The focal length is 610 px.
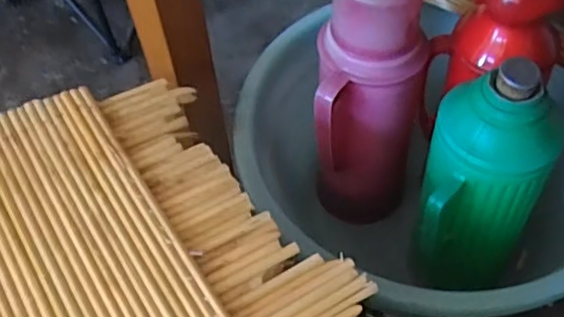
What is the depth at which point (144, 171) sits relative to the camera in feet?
1.764

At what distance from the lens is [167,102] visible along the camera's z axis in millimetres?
590

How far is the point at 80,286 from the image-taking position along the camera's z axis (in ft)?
1.556

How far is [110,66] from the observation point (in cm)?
107.0

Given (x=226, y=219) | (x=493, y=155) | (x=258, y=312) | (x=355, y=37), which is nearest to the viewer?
(x=258, y=312)

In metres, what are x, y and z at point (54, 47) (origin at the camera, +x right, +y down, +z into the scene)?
(-0.376, -0.183, 1.092)

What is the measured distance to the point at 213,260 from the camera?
1.582 ft

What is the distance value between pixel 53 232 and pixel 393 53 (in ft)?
1.186

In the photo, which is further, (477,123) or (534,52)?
(534,52)

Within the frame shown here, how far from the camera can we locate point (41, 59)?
42.38 inches

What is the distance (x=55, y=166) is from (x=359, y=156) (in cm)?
35.6

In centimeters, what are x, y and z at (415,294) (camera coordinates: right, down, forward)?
(13.6, 13.9, 60.4)

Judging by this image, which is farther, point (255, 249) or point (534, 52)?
point (534, 52)

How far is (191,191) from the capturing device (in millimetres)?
524

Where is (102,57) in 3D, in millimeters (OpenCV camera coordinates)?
(-295, -166, 1080)

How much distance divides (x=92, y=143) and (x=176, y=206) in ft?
0.332

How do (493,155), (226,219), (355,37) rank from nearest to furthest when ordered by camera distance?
1. (226,219)
2. (493,155)
3. (355,37)

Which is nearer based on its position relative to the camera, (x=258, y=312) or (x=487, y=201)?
(x=258, y=312)

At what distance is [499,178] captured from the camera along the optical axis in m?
0.570

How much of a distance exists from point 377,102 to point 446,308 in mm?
233

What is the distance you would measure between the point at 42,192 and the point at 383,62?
34.5 centimetres

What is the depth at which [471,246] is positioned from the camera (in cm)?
65.7

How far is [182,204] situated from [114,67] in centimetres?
61.7
